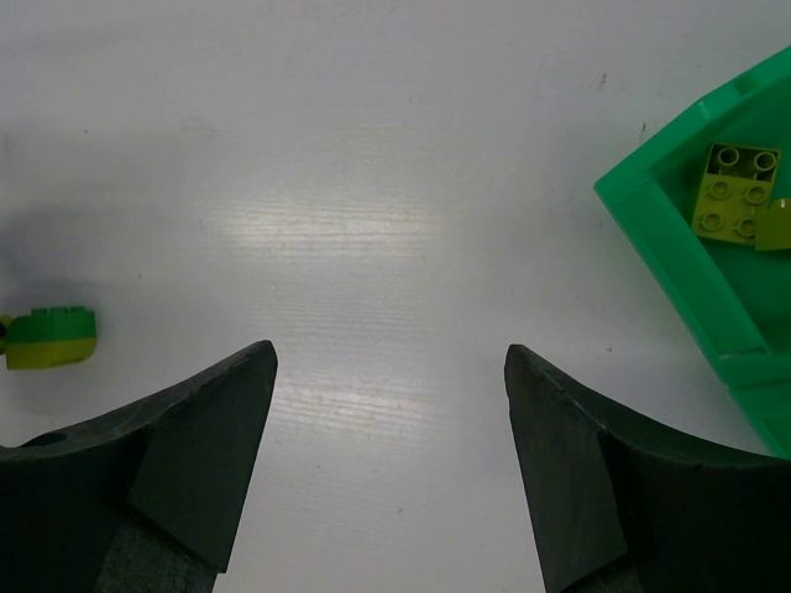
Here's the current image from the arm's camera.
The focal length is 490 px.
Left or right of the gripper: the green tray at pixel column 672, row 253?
Right

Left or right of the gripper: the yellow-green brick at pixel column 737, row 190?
Right

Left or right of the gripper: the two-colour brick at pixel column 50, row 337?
Left

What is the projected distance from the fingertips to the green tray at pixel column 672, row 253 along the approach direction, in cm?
Approx. 8.0 centimeters

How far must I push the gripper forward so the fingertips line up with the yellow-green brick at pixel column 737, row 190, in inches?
Approx. 4.3 inches

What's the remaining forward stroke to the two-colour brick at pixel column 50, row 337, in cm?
Approx. 10.5 centimeters

